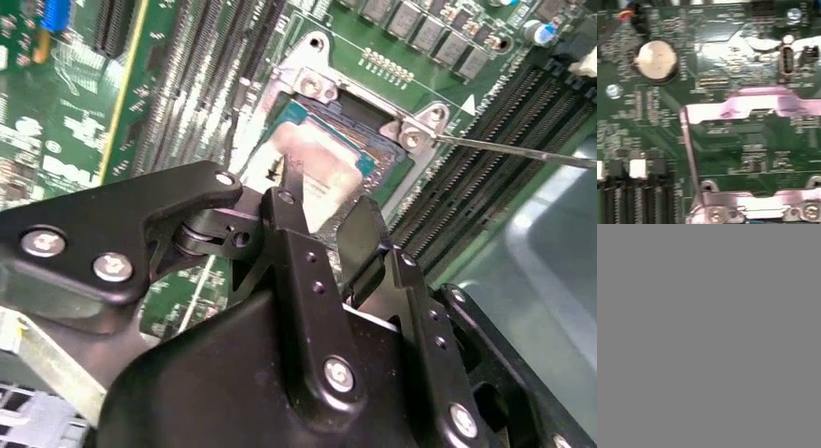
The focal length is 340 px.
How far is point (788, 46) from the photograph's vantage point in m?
0.168

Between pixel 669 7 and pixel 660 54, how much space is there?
0.028m

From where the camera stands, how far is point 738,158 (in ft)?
0.571

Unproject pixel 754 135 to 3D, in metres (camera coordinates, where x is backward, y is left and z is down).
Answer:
(-0.174, -0.023, 0.012)

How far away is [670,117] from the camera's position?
0.594ft

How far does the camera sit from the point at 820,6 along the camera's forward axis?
16.3 centimetres

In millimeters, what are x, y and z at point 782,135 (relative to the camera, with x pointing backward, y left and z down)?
(-173, -38, 12)

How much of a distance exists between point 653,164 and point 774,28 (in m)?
0.093

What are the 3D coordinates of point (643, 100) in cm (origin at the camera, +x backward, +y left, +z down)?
(-18.4, 3.4, -0.5)

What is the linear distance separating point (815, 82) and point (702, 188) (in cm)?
7.9

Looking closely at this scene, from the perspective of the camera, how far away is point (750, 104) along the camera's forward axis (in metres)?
0.174

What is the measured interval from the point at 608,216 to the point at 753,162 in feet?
0.253

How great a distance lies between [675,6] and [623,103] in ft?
0.190

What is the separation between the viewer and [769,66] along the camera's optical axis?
7.01 inches

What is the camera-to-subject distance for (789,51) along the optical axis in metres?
0.170

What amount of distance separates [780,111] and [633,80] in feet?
0.257

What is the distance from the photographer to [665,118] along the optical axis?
0.181m

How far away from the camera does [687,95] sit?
181mm
